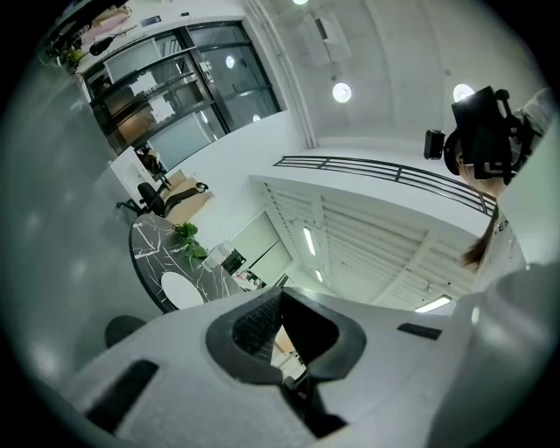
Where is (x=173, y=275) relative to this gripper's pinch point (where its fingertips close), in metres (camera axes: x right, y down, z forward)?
(-0.335, 0.106, 0.213)

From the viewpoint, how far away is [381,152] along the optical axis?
8.495ft

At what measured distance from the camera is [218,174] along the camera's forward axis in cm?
290.1

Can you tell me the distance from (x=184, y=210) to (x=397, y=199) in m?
3.783

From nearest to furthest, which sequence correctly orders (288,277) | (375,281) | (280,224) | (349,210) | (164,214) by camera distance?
1. (164,214)
2. (349,210)
3. (375,281)
4. (280,224)
5. (288,277)

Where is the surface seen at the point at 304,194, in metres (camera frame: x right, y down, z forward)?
(0.528, -0.631, 2.855)

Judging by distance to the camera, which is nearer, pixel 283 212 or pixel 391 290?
pixel 391 290

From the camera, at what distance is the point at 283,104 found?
3.329 m

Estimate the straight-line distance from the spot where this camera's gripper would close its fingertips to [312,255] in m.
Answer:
5.114

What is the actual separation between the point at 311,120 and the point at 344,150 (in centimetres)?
154.4

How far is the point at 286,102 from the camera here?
3232 millimetres

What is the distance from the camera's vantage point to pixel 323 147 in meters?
3.954

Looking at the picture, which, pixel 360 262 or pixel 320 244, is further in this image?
pixel 320 244

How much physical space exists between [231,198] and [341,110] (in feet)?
13.496

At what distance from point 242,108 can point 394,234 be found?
4557mm

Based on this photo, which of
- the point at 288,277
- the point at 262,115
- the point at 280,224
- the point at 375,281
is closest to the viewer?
the point at 375,281

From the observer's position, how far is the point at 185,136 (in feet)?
7.600

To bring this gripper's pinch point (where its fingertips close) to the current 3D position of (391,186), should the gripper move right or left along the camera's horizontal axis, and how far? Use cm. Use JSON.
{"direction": "right", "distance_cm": 144.4}

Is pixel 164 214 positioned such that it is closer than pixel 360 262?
Yes

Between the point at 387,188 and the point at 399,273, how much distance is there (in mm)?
1902

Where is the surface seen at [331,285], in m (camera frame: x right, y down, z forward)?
(2.308, 2.887, 5.543)

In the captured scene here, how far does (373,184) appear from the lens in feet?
5.090

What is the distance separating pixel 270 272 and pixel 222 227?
3.474m

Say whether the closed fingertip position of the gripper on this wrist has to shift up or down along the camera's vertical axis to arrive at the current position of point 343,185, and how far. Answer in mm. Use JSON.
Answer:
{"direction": "up", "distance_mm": 581}

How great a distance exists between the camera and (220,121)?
267.8 centimetres

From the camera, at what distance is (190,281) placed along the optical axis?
402 millimetres

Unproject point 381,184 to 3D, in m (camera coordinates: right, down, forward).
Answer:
(1.362, -0.528, 1.495)
